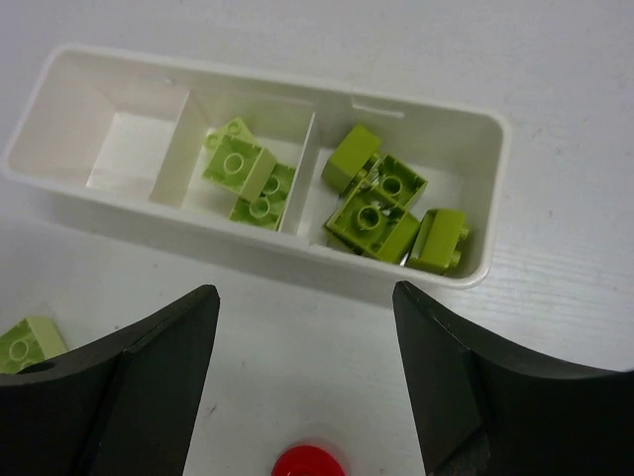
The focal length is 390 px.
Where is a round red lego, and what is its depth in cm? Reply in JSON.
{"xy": [304, 460], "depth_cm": 22.3}
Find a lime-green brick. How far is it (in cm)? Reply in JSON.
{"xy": [434, 253], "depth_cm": 20.6}
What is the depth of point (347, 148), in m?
0.235
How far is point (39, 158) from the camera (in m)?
0.251
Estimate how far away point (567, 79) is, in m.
0.269
